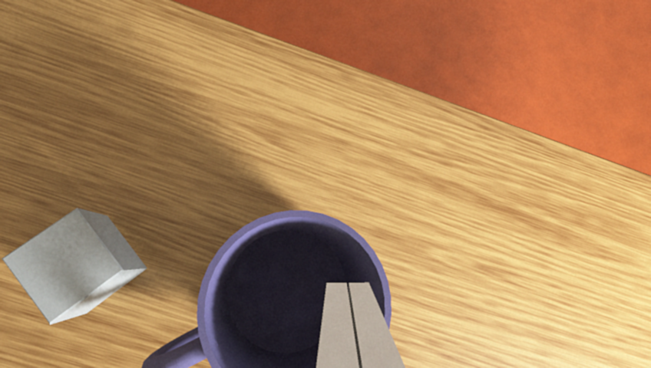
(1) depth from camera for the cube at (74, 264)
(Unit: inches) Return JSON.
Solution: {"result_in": 8.0}
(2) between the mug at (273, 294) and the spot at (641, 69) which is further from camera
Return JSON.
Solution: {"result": "spot at (641, 69)"}
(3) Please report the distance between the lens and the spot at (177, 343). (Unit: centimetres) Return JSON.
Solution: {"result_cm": 21.1}
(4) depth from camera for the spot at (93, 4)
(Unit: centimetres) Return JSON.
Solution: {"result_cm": 27.4}
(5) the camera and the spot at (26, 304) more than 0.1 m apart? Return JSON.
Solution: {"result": true}
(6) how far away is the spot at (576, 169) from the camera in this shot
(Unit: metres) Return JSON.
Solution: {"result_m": 0.305}
